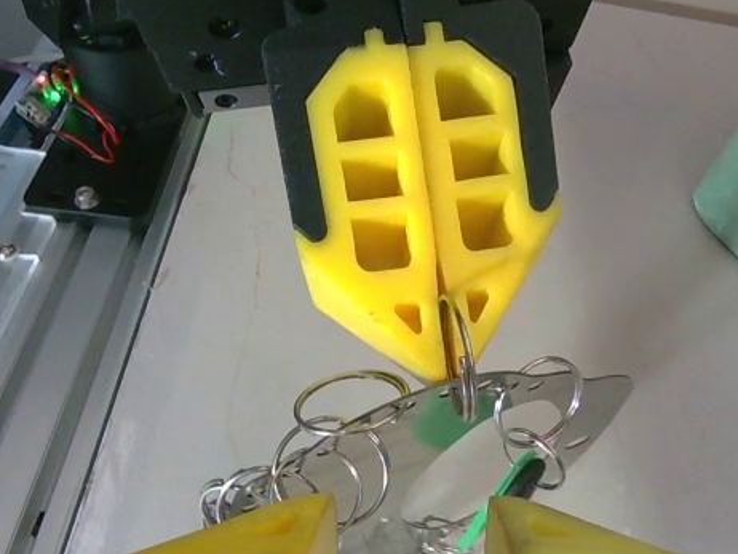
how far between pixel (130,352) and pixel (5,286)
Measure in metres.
0.078
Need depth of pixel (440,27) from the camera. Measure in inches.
4.6
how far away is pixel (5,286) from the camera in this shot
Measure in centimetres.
33.6
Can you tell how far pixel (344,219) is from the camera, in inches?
4.5
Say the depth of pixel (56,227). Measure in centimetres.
36.4
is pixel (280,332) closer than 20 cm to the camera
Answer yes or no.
No
